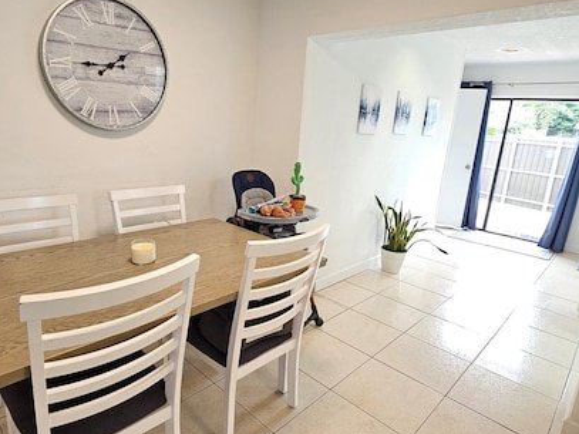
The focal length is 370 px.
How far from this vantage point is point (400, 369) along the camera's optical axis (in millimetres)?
2279

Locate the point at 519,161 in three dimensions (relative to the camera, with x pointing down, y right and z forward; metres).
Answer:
(-0.83, 3.41, 5.64)

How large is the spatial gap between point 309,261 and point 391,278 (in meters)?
2.32

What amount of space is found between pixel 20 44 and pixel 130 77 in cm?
55

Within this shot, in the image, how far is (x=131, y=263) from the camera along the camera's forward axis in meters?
1.64

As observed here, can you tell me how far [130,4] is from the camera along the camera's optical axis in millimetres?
2081

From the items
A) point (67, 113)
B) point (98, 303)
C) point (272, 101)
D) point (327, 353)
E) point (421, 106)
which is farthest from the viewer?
point (421, 106)

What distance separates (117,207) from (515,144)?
5.63 m

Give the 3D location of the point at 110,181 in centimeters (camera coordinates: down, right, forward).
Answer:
(-22, -112, 223)

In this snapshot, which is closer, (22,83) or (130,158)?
(22,83)

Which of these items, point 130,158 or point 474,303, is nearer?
point 130,158

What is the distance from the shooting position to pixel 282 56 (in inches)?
108

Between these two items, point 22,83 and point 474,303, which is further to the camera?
point 474,303

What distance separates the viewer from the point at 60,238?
1.94 m

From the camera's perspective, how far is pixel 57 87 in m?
1.88

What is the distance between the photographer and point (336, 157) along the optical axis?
310cm

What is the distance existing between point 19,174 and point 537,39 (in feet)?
14.3

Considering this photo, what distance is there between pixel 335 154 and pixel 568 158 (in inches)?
162

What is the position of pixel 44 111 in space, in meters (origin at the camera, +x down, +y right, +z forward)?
(-0.56, -1.31, 1.89)

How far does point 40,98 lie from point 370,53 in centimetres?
245

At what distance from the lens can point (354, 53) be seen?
2962 millimetres

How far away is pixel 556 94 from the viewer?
193 inches

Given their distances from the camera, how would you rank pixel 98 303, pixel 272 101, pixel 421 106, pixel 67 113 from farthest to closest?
pixel 421 106 → pixel 272 101 → pixel 67 113 → pixel 98 303
